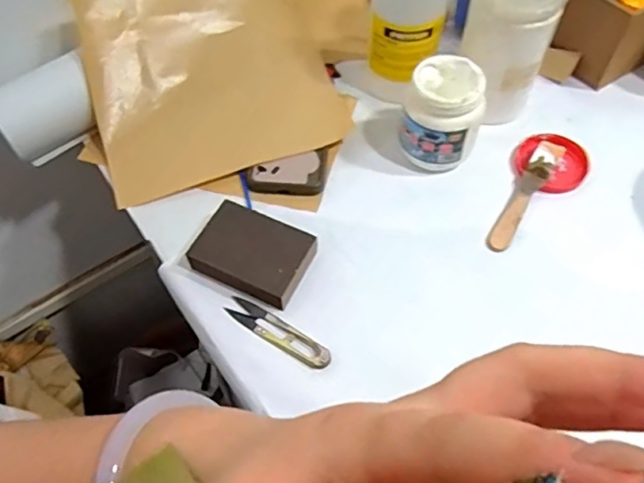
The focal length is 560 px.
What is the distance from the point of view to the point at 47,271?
32.80 inches

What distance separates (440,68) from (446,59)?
0.011 metres

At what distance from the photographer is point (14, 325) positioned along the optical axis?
2.801ft

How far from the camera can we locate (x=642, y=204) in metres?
0.551

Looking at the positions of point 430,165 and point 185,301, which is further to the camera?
point 430,165

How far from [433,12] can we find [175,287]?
36.1cm

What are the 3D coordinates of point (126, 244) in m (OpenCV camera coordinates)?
(-0.309, 0.004, 0.892)

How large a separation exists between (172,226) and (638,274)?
16.94 inches

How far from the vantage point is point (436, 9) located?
0.547m

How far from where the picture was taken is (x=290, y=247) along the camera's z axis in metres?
0.495

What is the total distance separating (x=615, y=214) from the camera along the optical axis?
0.545 m

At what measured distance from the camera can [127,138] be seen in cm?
57.1

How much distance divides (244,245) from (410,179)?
0.604 ft

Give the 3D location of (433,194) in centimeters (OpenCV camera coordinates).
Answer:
(11.0, -4.7, 55.5)

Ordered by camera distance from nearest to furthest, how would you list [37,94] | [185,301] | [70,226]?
[185,301] → [37,94] → [70,226]

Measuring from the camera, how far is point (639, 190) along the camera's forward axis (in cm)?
56.1

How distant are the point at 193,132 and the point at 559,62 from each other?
16.47 inches

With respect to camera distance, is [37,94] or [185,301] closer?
[185,301]

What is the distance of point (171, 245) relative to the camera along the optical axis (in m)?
0.525

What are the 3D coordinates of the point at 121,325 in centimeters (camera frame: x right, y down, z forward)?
(-33.6, 14.1, 94.7)

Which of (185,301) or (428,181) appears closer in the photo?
(185,301)

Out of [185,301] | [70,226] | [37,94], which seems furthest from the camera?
[70,226]

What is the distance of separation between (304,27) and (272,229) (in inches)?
11.03
